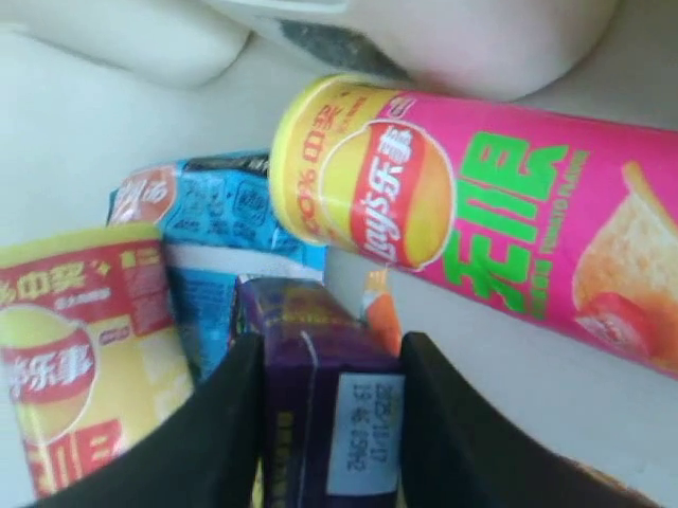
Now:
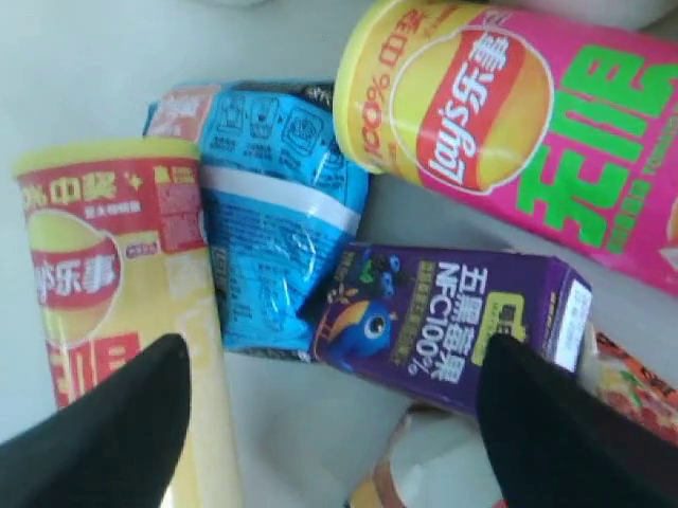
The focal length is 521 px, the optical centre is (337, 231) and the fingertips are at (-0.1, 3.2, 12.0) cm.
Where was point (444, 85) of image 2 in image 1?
[361, 178]
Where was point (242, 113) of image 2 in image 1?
[198, 194]
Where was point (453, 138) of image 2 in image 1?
[379, 224]
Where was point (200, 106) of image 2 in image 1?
[157, 188]
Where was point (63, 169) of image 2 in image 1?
[31, 265]
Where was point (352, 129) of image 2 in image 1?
[292, 216]
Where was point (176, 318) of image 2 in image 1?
[154, 399]
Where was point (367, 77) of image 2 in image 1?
[295, 171]
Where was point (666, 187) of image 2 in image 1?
[565, 266]
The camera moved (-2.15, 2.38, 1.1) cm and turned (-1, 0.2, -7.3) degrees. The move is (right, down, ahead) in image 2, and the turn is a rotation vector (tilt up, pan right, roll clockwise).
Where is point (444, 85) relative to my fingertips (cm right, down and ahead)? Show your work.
Match in image 1: (361, 178)
Lens distortion: small
Without the rotation = (361, 178) rotated by (1, -0.2, 7.3) degrees = (366, 172)
Parallax in y = 172 - 85 = 87 px
Pixels from centre = 172 - 231 = -59 px
Depth = (focal length * move down - pixels from centre * move ahead) / parallax = (521 * 2.38 - (-59) * 1.1) / 87 = (1239.98 - (-64.9)) / 87 = 1304.88 / 87 = 15.0 cm
Right of the camera = (x - centre x) * depth / focal length = (444 - 337) * 15.0 / 521 = 3.1 cm
Down from the camera = (y - centre y) * depth / focal length = (85 - 231) * 15.0 / 521 = -4.2 cm
Offset = (right, down, depth) - fingertips = (3.1, -4.2, 15.0) - (-0.1, 3.2, 12.0) = (3.2, -7.4, 3.0) cm
Would closing now pinch that exact spot? no
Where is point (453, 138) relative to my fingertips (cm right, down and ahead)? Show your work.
Match in image 1: (379, 224)
Lens distortion: small
Without the rotation = (379, 224) rotated by (1, -0.2, 7.3) degrees = (378, 220)
Parallax in y = 220 - 138 = 82 px
Pixels from centre = 220 - 231 = -11 px
Depth = (focal length * move down - pixels from centre * move ahead) / parallax = (521 * 2.38 - (-11) * 1.1) / 82 = (1239.98 - (-12.1)) / 82 = 1252.08 / 82 = 15.3 cm
Right of the camera = (x - centre x) * depth / focal length = (453 - 337) * 15.3 / 521 = 3.4 cm
Down from the camera = (y - centre y) * depth / focal length = (138 - 231) * 15.3 / 521 = -2.7 cm
Offset = (right, down, depth) - fingertips = (3.4, -2.7, 15.3) - (-0.1, 3.2, 12.0) = (3.5, -5.9, 3.3) cm
Would closing now pinch that exact spot? no
